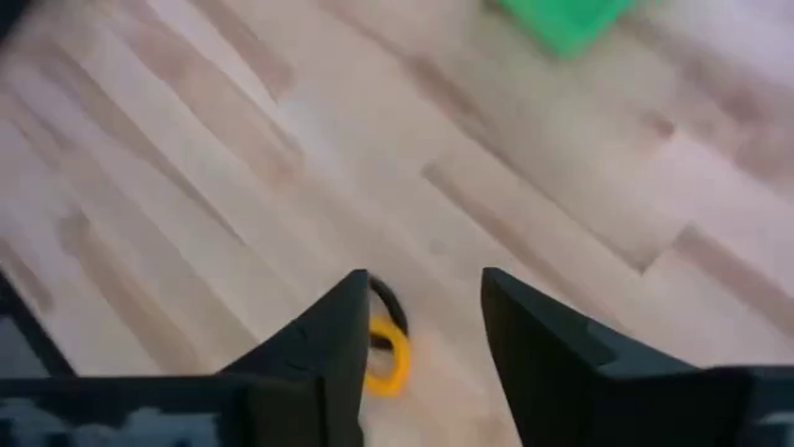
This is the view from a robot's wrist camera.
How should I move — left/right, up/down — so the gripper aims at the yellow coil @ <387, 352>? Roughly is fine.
16mm left; 130mm down
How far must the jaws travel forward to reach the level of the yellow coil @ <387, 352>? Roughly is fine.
around 138mm
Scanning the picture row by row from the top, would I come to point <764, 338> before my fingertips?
no
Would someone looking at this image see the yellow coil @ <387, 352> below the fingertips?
yes
